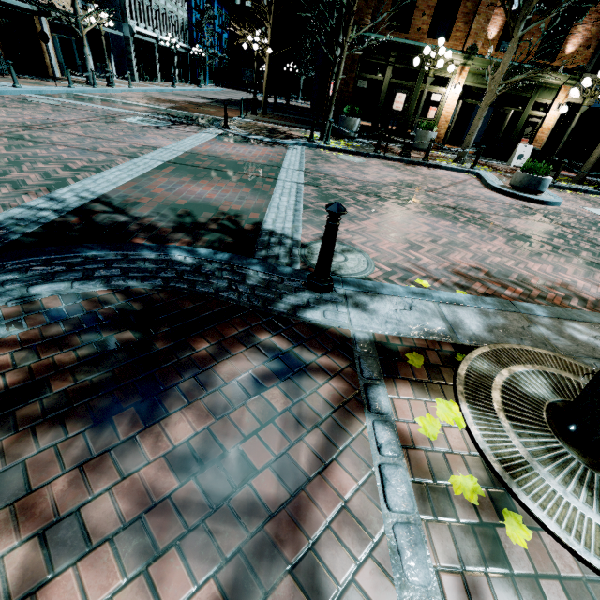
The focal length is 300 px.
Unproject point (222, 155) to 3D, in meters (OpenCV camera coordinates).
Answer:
(-2.10, -3.93, 8.14)

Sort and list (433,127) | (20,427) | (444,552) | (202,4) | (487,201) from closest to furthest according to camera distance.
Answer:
(444,552) → (20,427) → (487,201) → (433,127) → (202,4)

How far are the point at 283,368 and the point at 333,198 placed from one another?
5.04 m

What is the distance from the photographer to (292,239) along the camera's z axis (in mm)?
4332

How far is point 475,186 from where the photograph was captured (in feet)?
32.8

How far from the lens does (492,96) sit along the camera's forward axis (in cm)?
1134

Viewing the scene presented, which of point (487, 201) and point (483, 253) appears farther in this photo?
point (487, 201)

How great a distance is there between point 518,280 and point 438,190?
510 centimetres

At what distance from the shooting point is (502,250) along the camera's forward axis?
5266mm

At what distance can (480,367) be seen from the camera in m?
2.46

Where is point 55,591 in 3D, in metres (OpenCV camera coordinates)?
(-0.92, 1.10, 1.13)

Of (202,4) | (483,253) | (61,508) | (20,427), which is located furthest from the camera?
(202,4)

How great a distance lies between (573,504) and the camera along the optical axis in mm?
1659

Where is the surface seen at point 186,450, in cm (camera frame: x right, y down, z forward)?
(-61, 81, 162)

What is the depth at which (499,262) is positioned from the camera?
15.7 ft

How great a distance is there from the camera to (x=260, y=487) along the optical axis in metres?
1.52

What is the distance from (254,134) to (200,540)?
42.7 feet

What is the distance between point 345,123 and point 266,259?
13.1 meters

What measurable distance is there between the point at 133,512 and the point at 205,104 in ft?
77.0

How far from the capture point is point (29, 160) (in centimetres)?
548

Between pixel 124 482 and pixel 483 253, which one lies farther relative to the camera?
pixel 483 253

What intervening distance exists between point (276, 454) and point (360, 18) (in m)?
16.8

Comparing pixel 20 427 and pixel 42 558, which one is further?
pixel 20 427
